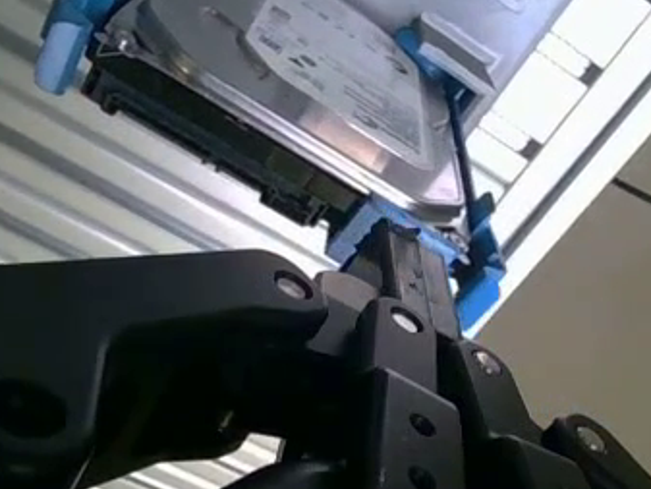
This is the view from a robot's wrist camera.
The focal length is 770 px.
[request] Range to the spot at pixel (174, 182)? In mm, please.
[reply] Its depth is about 358 millimeters.
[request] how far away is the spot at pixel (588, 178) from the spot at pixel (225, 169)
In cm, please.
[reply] I'd say 21.7 centimeters.
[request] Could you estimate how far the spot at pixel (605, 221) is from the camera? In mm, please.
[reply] Around 1249 millimeters.
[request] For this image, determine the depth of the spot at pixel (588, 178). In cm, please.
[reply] 34.5 centimeters from the camera.
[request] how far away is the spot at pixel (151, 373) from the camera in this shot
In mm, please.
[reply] The depth is 96 millimeters.
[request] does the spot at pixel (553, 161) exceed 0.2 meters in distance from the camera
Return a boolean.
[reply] True
